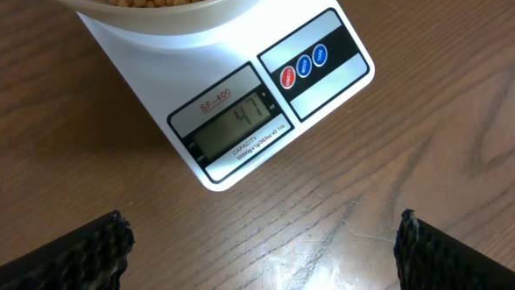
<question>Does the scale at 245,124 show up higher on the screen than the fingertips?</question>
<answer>yes</answer>
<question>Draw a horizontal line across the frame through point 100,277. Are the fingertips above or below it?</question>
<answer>above</answer>
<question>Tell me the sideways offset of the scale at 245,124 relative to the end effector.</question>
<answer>1.3 cm to the left</answer>
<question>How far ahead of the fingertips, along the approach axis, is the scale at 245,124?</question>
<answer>10.6 cm</answer>
